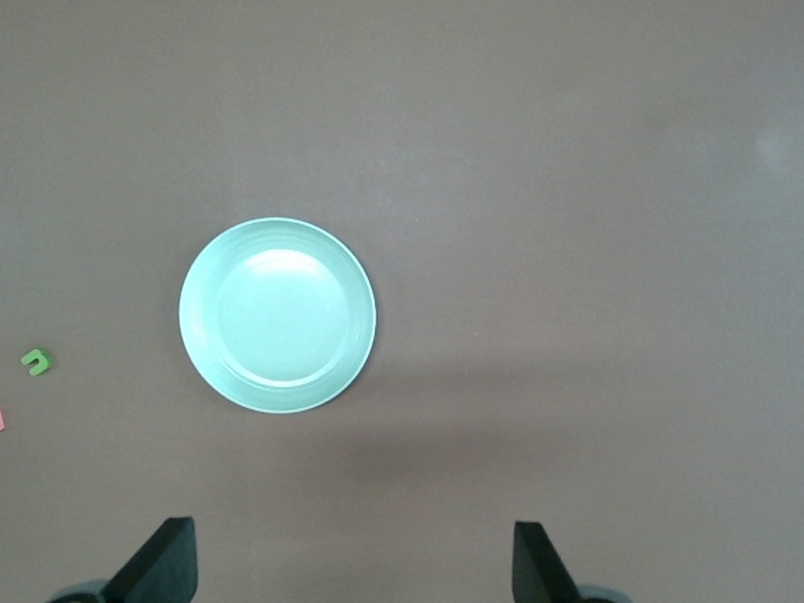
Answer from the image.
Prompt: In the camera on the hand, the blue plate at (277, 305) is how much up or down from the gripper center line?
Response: Up 4.5 centimetres

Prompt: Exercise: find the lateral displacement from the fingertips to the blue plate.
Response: Left 10.7 centimetres

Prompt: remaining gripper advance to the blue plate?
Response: 40.8 centimetres

